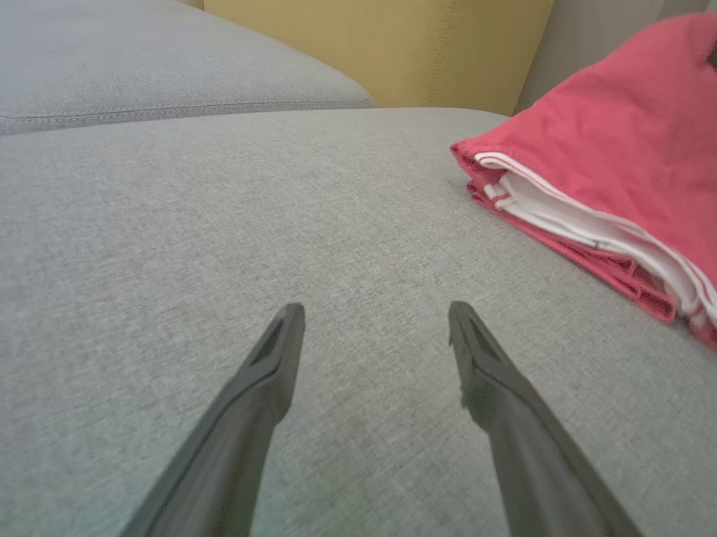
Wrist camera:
Q: depth from camera for the point at (87, 371)
Reply in plain English.
A: Roughly 4.3 inches.
Q: Give me the direct distance from the striped hem at (606, 230) to the point at (81, 155). Reply in plain English.
A: ~12.1 inches
Q: Does the point at (176, 402) or the striped hem at (606, 230) sit farther from the camera? Reply in plain English.
A: I'd go with the striped hem at (606, 230).
Q: Tell me how far into the scene the point at (623, 144) sits, measured from the camera. Reply in plain English.
A: I'd say 8.2 inches.
Q: Which is closest to the camera between the point at (81, 155) and the point at (354, 502)? Reply in plain English.
A: Pretty sure it's the point at (354, 502).
